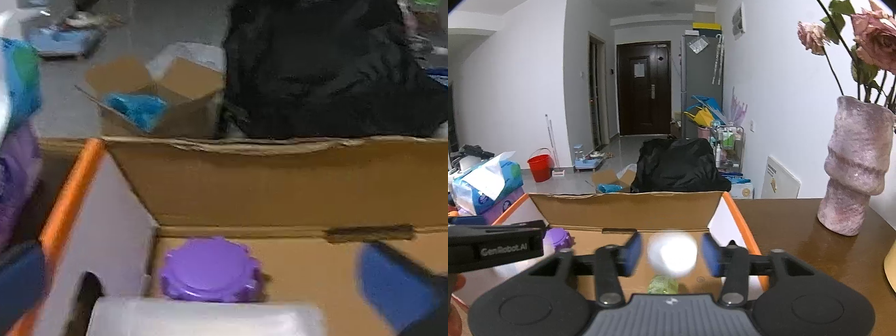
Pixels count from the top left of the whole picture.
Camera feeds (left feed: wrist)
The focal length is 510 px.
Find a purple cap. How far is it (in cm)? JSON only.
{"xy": [209, 268], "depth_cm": 25.7}
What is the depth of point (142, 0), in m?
3.654
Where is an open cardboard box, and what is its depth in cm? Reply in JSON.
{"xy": [350, 191], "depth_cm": 28.7}
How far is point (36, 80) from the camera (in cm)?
31.4
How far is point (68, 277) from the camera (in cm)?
20.2
